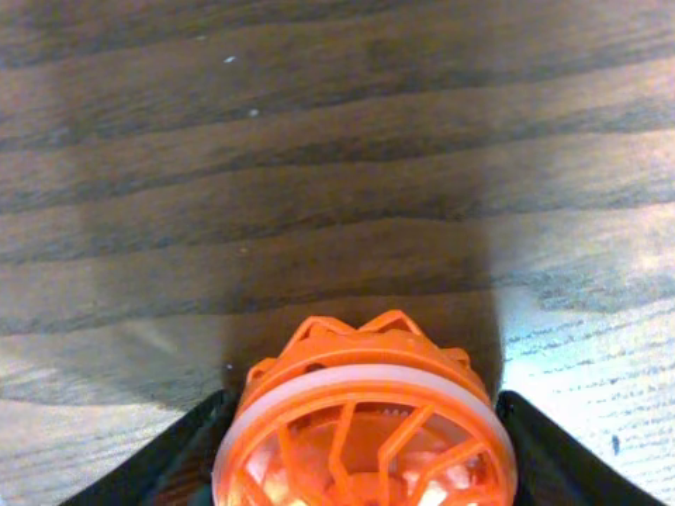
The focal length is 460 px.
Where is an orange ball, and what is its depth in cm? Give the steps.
Position in the image: (363, 430)
Opposite edges: (239, 408), (492, 408)
Size in pixels = 492 - 239 = 253 px
Real size ≈ 4.1 cm
Depth = focal length × real size / size in pixels = 460 × 4.1 / 253 = 7.5 cm
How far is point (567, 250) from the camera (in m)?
0.09
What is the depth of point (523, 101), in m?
0.08
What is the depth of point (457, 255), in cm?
8.7
